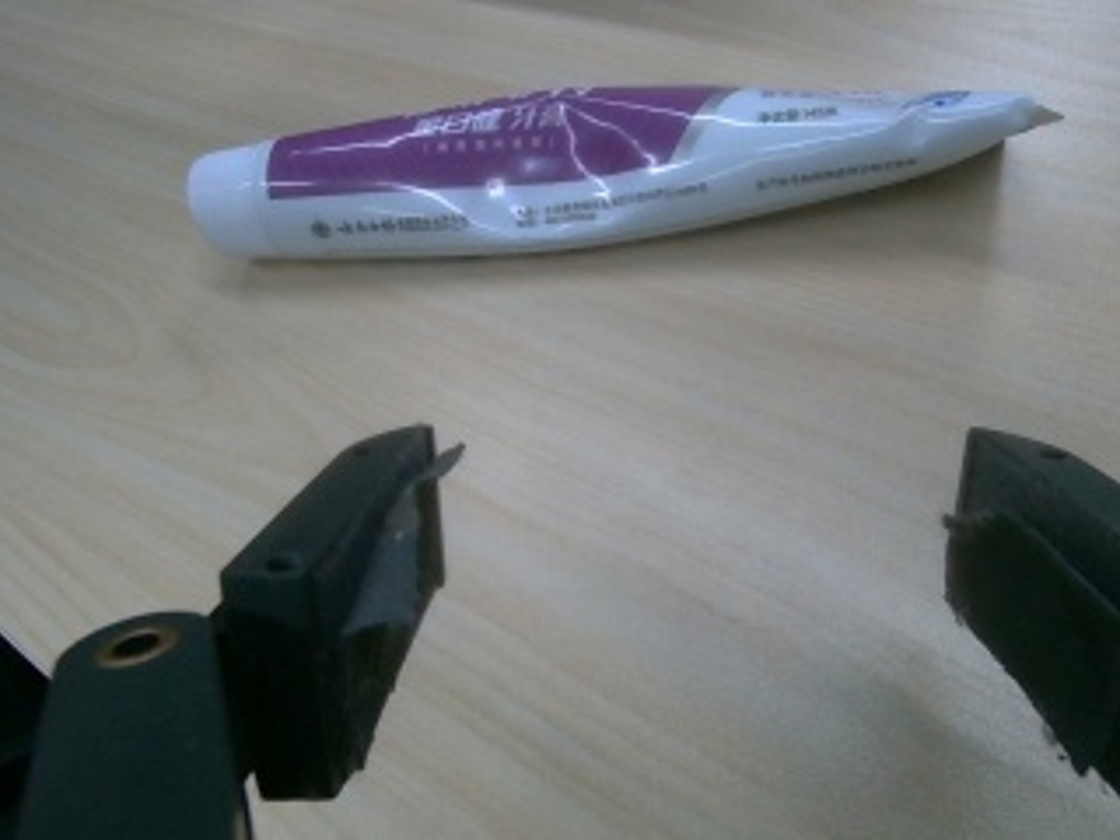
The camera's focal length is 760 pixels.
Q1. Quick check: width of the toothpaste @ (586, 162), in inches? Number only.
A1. 1.4

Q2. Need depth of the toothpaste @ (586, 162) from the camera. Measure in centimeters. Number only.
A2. 17.5

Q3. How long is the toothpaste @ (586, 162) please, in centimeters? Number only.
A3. 19.7

